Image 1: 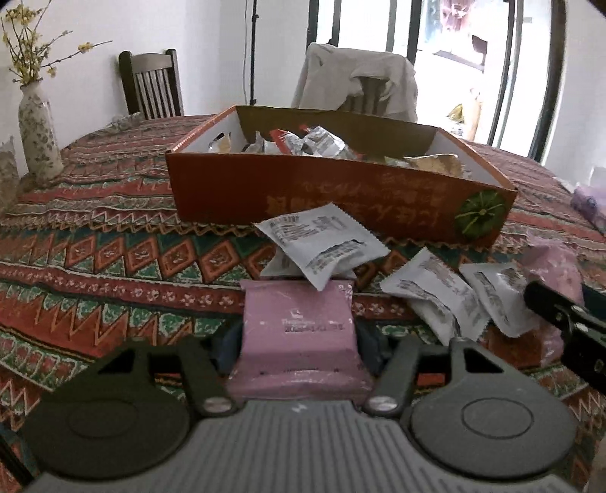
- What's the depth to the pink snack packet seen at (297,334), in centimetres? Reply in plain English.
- Measured from the camera, the pink snack packet seen at (297,334) is 13.1 centimeters away.
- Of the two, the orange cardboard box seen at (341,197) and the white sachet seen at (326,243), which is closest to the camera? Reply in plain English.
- Between the orange cardboard box seen at (341,197) and the white sachet seen at (326,243), the one that comes first in depth is the white sachet.
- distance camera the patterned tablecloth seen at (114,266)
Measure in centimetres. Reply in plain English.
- Relative to the camera, the patterned tablecloth seen at (114,266) sits at a depth of 20.3 centimeters.
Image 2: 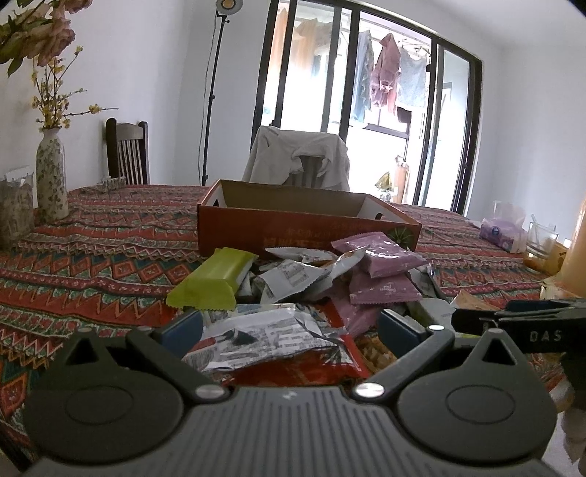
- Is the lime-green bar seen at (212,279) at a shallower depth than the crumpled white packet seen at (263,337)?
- no
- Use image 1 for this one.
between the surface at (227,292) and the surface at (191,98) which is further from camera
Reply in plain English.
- Of the surface at (227,292) and the surface at (191,98), the one farther from the camera is the surface at (191,98).
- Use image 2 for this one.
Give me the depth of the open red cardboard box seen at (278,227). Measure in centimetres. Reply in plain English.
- From where the picture was taken, the open red cardboard box seen at (278,227) is about 35.9 centimeters away.
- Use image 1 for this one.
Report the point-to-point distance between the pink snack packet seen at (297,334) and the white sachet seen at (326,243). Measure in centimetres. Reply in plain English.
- Going straight from the pink snack packet seen at (297,334) to the white sachet seen at (326,243) covers 7.0 centimeters.
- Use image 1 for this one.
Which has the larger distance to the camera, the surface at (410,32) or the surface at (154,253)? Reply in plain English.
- Of the surface at (410,32) and the surface at (154,253), the one with the larger depth is the surface at (410,32).
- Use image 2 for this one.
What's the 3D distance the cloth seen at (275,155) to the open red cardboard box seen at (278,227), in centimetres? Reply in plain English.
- As the crow flies, the cloth seen at (275,155) to the open red cardboard box seen at (278,227) is 108.9 centimeters.
